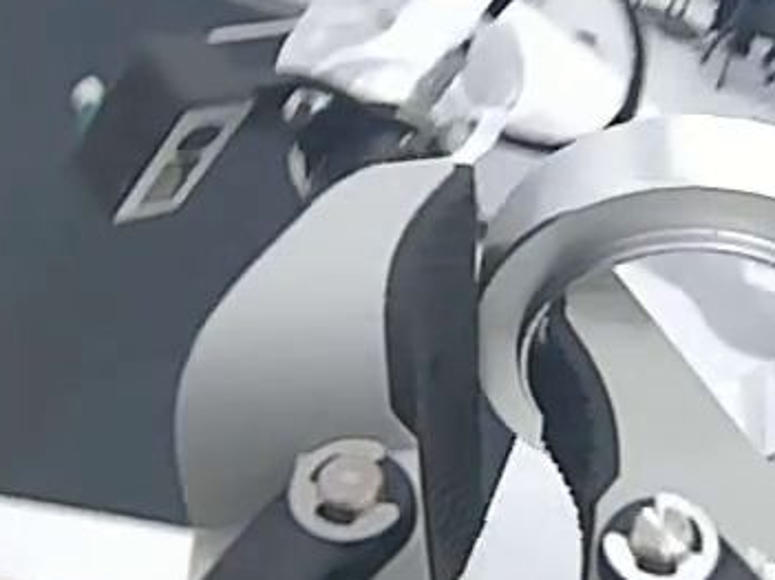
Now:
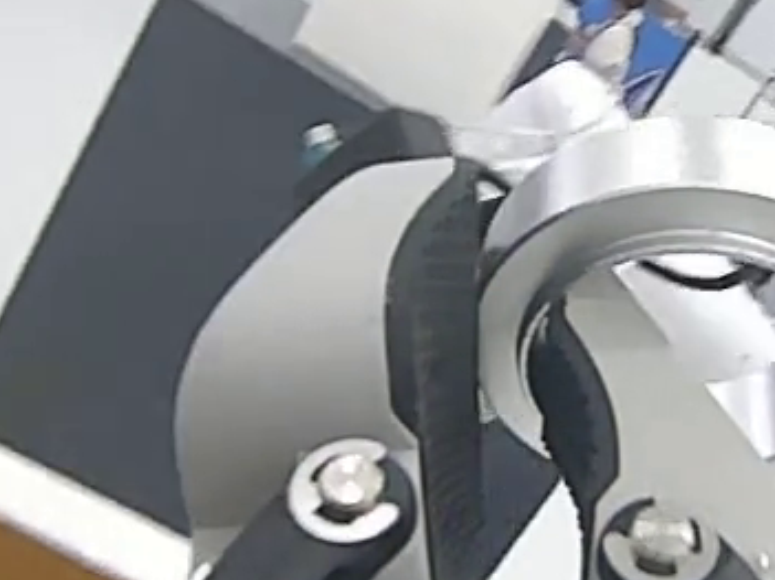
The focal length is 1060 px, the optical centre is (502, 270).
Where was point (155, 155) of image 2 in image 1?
[45, 118]
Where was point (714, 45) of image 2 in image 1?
out of view
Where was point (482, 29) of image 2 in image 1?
out of view
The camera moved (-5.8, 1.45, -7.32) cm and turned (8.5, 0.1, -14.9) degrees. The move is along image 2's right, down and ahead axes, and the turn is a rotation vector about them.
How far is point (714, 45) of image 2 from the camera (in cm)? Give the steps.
Match in image 1: out of view, so can't triangulate
Depth ≈ 706.5 cm
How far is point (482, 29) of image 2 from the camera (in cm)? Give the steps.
Match in image 1: out of view, so can't triangulate
Depth ≈ 129.8 cm
